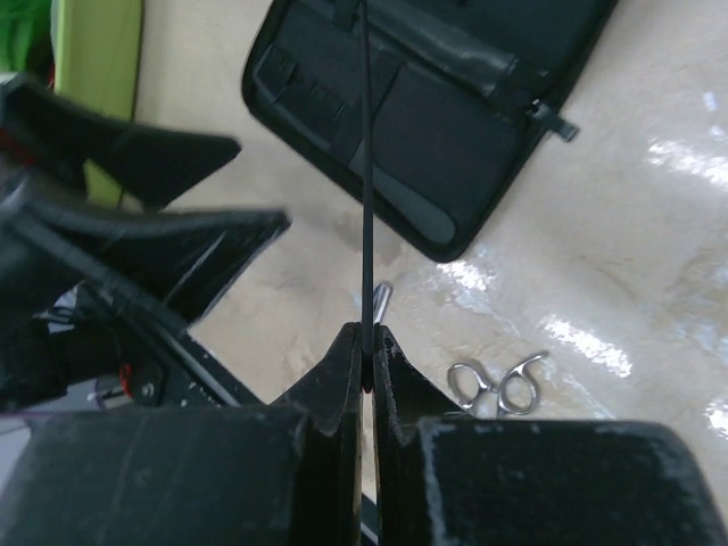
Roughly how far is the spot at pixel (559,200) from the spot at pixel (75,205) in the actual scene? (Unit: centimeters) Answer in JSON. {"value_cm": 22.8}
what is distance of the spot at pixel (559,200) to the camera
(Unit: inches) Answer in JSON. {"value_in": 9.5}
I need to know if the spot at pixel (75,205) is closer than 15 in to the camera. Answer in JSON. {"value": true}
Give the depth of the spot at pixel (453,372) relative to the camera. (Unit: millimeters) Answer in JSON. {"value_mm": 289}
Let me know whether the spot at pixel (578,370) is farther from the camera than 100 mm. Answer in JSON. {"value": true}
